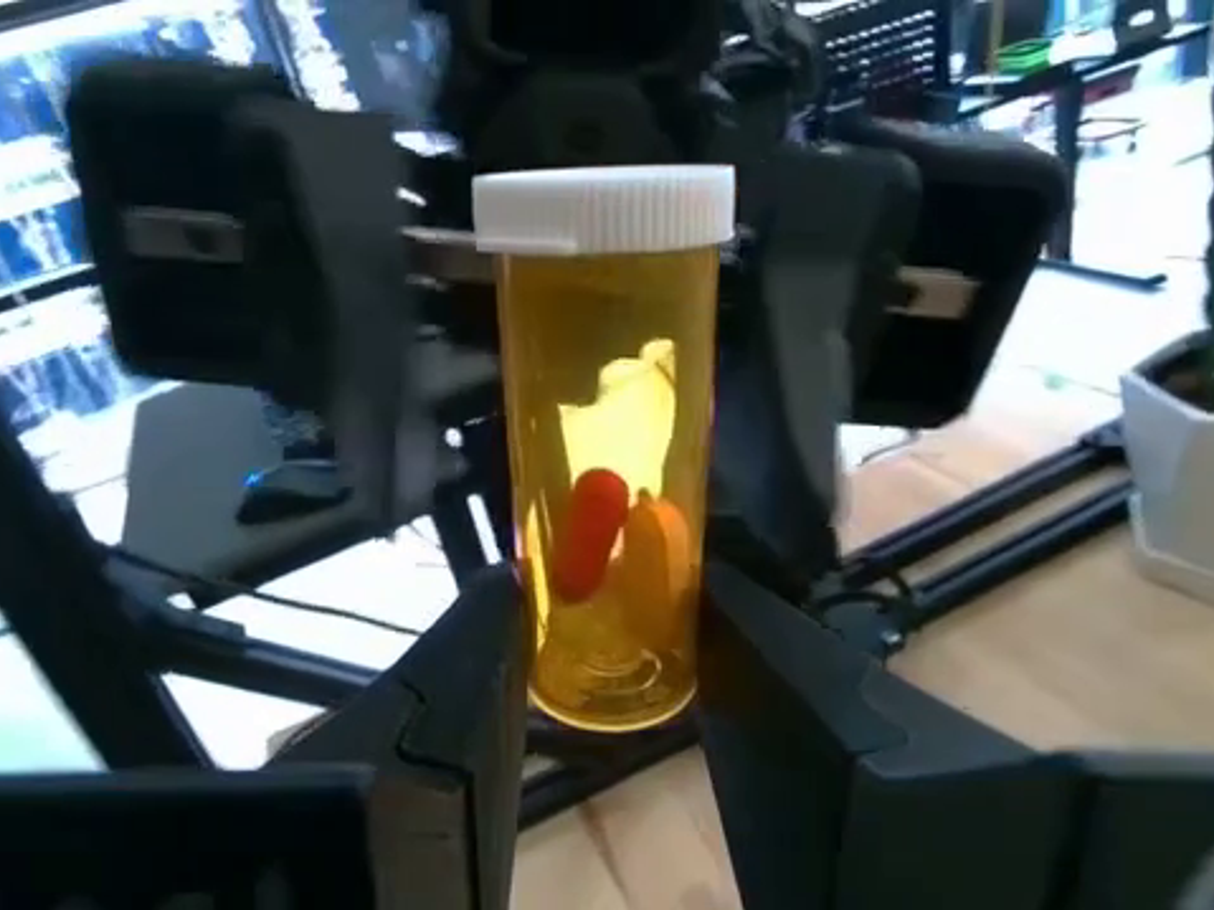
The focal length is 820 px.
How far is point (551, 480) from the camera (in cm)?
9.1
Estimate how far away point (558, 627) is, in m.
0.10
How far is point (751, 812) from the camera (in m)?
0.08
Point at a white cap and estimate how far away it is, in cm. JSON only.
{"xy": [645, 206], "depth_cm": 7.8}
